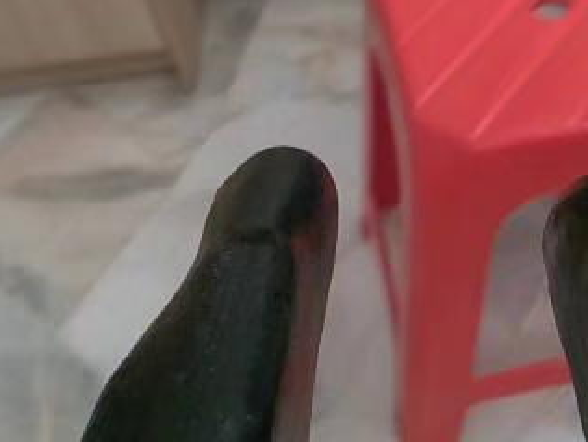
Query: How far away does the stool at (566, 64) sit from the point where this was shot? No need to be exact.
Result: 52 centimetres
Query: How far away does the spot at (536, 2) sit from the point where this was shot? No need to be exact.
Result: 56 centimetres
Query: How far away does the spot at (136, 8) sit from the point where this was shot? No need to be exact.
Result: 112 centimetres
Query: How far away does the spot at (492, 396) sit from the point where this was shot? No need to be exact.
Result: 75 centimetres
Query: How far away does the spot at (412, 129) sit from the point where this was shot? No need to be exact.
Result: 51 centimetres
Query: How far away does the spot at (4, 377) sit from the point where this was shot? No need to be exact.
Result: 99 centimetres
